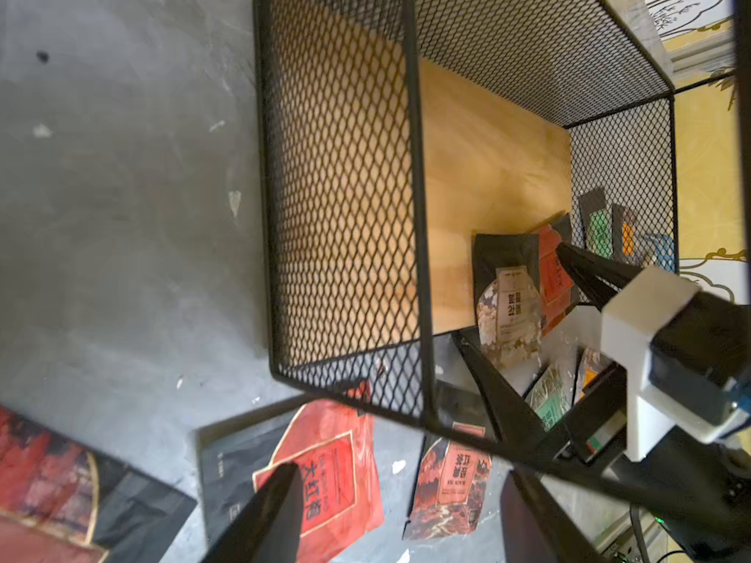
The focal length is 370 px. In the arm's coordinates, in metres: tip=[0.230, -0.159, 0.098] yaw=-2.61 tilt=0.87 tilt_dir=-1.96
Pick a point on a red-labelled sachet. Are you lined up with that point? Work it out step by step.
Red-labelled sachet: at (335, 488)
Spot straight below the gripper: (253, 402)
Error right in the image ≈ 0.040 m
Error up in the image ≈ -0.049 m
Image right, in the arm's axes = (cos(yaw), sin(yaw)) = (cos(-2.61), sin(-2.61)) = (-0.862, -0.507)
Image up, in the arm's axes = (-sin(yaw), cos(yaw)) = (0.507, -0.862)
Move = error right × image right + error up × image up = 0.040 × (-0.862, -0.507) + (-0.049) × (0.507, -0.862) = (-0.059, 0.022) m
Target = tip + move = (0.230, -0.159) + (-0.059, 0.022) = (0.171, -0.137) m
Distance to move = √((-0.059)² + 0.022²) = 0.063 m
Lined up (within 0.02 m)? 0.063 ≥ 0.02, so no
